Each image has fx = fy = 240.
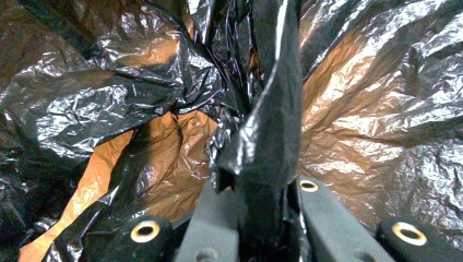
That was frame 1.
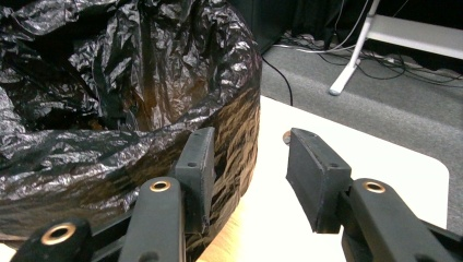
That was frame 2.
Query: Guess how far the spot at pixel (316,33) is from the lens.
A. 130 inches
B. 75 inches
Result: B
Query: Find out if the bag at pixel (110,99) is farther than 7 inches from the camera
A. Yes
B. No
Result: A
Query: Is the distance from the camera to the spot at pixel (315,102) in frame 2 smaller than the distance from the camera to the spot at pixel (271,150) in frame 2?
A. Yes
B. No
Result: B
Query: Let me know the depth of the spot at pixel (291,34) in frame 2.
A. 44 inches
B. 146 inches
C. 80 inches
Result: C
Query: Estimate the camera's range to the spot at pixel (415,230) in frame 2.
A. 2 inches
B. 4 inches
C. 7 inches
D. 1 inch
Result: A
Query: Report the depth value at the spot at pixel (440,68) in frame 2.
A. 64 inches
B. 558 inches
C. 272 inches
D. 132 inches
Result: A
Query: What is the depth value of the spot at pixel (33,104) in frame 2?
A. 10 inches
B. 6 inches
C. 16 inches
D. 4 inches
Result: A
